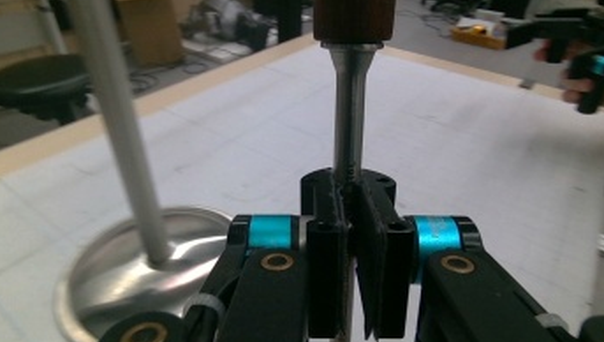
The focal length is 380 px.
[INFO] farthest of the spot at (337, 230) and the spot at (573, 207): spot at (573, 207)
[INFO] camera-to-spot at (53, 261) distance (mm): 300
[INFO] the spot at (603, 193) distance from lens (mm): 391
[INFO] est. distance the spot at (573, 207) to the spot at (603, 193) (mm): 50
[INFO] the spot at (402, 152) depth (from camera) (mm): 446
